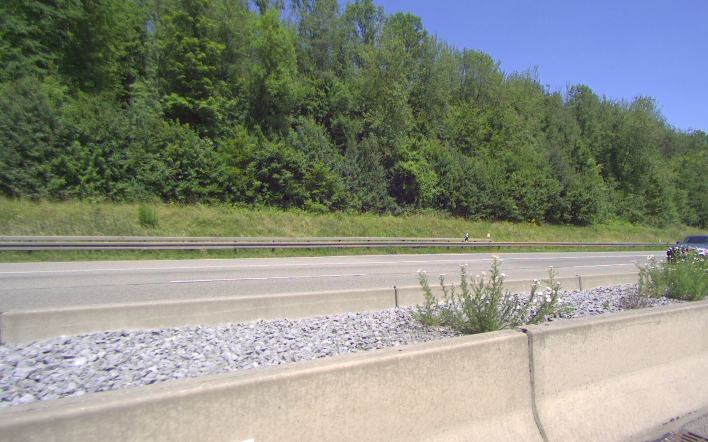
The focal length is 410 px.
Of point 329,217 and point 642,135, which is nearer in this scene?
point 329,217

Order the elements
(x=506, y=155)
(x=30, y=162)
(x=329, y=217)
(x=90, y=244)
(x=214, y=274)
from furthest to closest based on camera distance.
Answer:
(x=506, y=155) > (x=329, y=217) > (x=30, y=162) > (x=90, y=244) > (x=214, y=274)

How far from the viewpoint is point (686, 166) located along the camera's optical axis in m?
72.9

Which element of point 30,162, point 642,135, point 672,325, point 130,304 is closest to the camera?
point 672,325

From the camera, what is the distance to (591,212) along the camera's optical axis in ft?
169

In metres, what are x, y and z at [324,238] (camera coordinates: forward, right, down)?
(22.85, -1.61, 0.90)

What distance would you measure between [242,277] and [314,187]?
741 inches

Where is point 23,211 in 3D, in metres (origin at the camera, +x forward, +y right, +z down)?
(19.41, -15.27, -0.43)

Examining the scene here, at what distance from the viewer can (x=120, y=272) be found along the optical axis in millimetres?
11774

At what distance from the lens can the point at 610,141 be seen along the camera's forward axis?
63.6 meters

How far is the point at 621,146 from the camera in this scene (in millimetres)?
62738

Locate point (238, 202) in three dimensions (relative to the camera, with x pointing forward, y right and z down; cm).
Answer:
(2749, -762, -115)

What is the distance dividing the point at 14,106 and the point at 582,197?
5060cm

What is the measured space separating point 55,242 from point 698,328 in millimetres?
19809

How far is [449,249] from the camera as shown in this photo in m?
27.7

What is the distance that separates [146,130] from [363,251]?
49.2 feet

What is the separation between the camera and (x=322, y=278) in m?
11.4

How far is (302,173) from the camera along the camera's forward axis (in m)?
30.1

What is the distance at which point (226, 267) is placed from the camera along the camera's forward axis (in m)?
13.7

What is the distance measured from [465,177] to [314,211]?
1675 cm

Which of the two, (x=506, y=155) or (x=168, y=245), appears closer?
(x=168, y=245)

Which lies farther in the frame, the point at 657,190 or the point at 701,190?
the point at 701,190

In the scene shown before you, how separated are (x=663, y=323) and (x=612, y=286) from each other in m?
2.97
